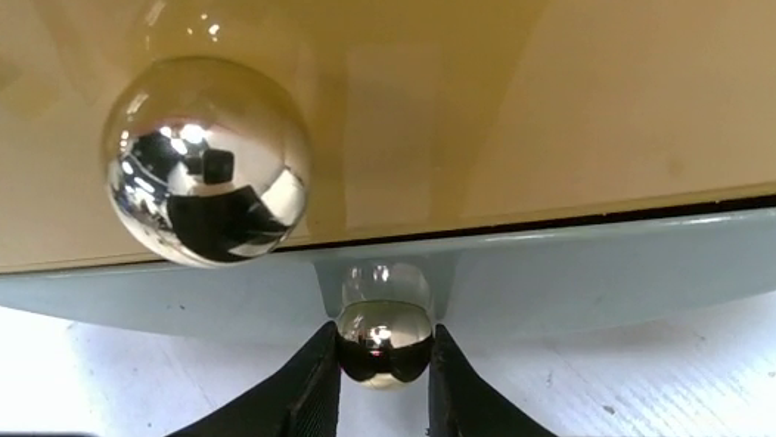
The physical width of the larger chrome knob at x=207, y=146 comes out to 2.8 centimetres.
